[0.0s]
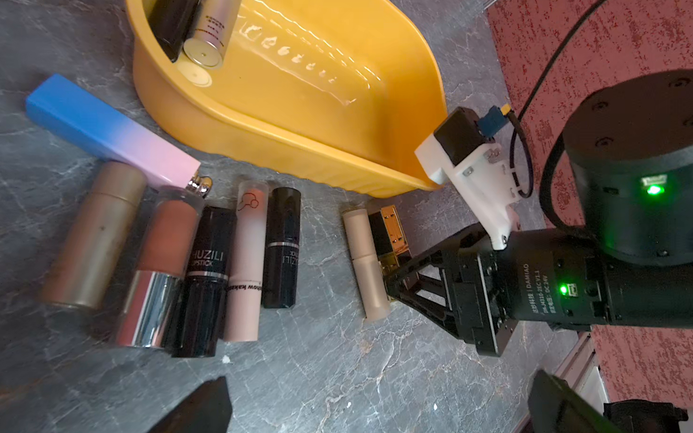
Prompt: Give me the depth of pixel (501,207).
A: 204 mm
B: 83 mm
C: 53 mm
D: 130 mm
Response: A

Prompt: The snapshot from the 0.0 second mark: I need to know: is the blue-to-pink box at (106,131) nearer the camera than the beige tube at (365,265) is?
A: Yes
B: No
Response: A

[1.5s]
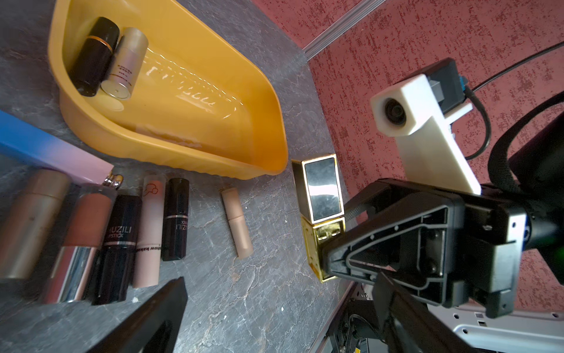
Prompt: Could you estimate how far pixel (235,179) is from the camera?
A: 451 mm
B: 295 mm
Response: B

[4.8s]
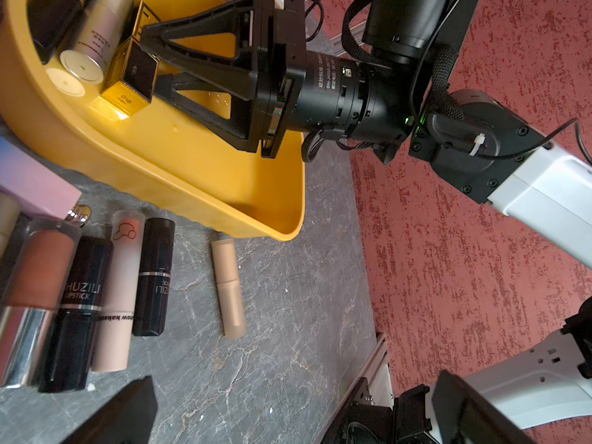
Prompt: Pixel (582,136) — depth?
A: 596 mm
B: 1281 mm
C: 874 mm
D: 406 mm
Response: A

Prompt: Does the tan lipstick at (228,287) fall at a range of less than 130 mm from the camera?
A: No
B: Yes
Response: A

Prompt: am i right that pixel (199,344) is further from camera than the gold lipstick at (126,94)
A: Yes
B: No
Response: A

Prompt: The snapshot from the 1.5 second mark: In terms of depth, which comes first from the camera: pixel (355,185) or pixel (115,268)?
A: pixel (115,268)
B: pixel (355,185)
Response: A

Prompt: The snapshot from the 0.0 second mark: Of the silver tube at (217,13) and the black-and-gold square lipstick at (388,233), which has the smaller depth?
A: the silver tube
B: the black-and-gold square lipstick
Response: A

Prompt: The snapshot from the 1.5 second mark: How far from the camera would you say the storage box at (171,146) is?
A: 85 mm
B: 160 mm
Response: B

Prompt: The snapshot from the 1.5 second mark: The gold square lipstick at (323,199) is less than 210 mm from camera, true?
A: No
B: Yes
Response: B

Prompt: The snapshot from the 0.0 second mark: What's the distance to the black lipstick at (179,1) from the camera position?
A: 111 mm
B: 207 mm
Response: B

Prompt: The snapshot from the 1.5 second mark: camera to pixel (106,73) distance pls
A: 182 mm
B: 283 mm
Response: A

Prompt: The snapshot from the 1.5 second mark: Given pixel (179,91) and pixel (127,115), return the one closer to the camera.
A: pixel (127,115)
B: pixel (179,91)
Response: A

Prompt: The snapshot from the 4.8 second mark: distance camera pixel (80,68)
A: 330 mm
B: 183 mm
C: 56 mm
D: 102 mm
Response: B

